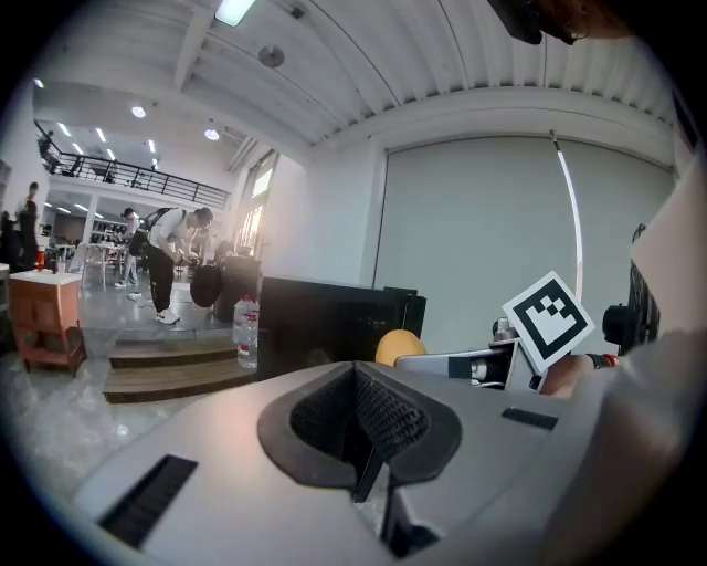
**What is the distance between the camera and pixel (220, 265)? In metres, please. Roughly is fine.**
1.9 meters

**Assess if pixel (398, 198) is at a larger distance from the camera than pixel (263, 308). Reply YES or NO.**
YES

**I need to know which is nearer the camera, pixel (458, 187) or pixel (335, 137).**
Pixel (458, 187)

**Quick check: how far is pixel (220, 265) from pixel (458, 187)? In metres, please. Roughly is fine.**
3.0 meters

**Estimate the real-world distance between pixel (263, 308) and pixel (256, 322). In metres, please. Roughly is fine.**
1.5 meters

